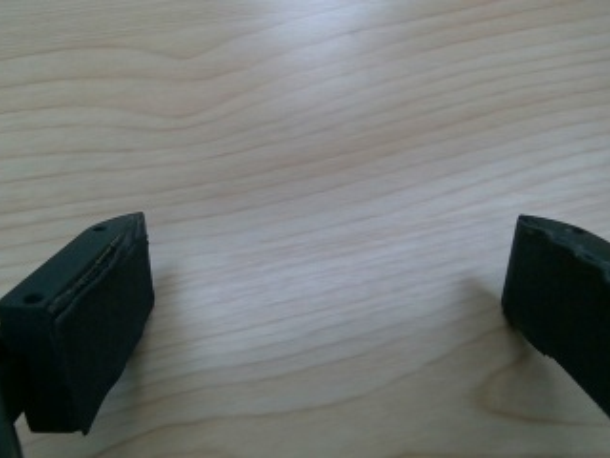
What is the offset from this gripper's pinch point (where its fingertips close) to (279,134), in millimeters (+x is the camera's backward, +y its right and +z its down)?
(-10, -12, -30)

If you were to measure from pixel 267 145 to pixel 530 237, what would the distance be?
0.071m

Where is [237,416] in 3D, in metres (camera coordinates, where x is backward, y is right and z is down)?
(-0.089, -0.015, 0.041)

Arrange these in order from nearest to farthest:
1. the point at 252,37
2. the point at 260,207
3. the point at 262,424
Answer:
the point at 262,424
the point at 260,207
the point at 252,37

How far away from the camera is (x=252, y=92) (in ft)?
0.420

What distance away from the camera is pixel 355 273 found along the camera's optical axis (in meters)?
0.104

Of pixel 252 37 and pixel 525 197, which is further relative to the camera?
pixel 252 37

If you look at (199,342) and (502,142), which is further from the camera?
(502,142)

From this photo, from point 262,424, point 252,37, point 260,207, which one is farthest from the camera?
point 252,37

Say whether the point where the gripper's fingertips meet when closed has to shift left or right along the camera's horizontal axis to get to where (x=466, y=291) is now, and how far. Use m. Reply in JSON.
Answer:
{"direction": "right", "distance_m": 0.035}

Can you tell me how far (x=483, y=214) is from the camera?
0.112 m

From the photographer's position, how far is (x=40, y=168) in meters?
0.114

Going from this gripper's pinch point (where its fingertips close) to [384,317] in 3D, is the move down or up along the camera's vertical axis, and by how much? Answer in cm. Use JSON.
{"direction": "down", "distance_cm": 1.9}

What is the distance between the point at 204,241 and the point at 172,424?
4.3cm

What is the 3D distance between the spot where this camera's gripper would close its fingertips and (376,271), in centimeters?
1.7

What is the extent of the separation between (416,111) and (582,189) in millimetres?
50

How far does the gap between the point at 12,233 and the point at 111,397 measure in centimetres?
5.2

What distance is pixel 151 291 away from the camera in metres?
0.097

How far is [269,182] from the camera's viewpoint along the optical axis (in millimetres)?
115

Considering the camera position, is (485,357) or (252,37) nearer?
(485,357)

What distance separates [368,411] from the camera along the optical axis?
0.297 ft

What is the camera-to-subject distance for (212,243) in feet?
0.349

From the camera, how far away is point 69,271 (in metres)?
0.065

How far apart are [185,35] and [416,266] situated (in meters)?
0.107

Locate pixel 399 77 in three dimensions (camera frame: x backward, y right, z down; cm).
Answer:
(-13.3, 3.0, -4.8)

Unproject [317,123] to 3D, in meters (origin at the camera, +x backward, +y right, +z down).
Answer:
(-0.124, 0.004, -0.032)
